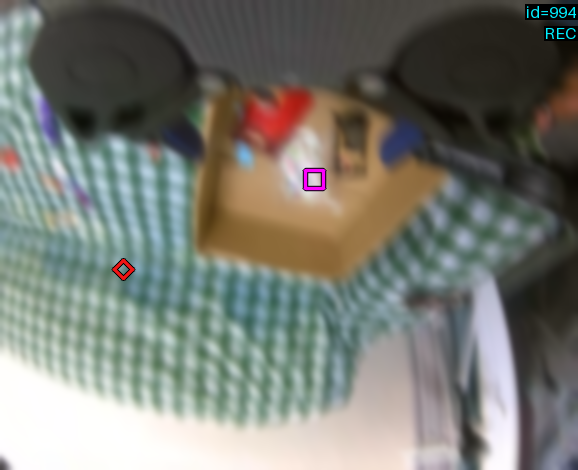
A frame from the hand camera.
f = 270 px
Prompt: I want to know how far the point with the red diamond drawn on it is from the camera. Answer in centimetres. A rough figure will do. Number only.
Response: 65

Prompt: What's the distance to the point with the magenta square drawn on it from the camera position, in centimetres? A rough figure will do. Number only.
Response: 42

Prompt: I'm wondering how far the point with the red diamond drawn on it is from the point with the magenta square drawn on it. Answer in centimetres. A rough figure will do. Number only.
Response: 59

